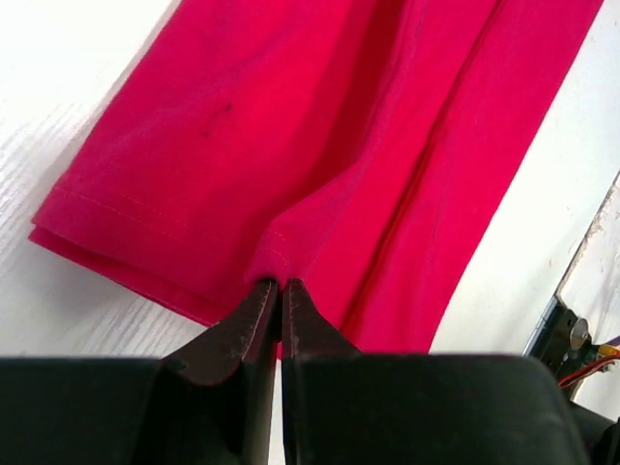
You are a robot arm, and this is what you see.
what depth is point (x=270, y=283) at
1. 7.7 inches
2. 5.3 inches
2
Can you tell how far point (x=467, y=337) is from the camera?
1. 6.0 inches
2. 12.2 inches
2
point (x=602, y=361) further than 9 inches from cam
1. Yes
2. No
1
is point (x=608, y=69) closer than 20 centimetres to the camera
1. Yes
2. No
2
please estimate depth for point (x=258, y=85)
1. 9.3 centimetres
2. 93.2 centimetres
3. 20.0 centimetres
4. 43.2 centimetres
3
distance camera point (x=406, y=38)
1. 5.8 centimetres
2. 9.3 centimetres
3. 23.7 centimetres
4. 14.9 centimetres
3
